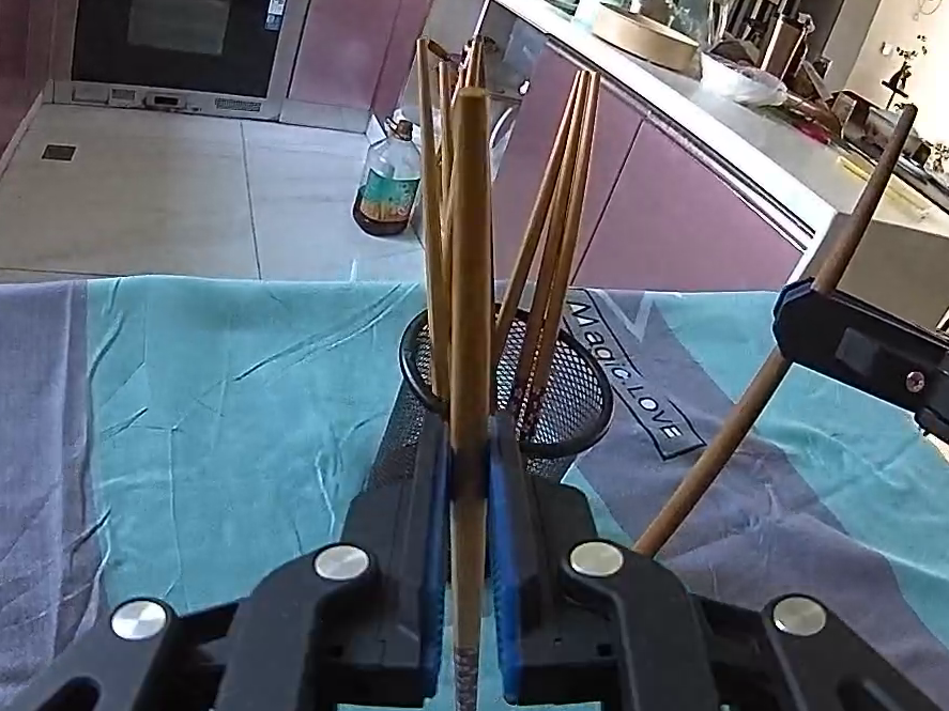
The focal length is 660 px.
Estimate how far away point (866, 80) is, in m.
3.943
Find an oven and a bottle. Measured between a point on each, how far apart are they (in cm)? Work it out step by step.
Oven: at (192, 11), depth ≈ 202.2 cm
Bottle: at (388, 189), depth ≈ 186.6 cm
Difference across the image ≈ 97.9 cm
Depth difference = 202.2 − 186.6 = 15.6 cm
Distance = √(difference across the image² + depth difference²) = √(97.9² + 15.6²) = 99.1 cm
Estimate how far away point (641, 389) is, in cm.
42.0
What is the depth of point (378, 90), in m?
2.432
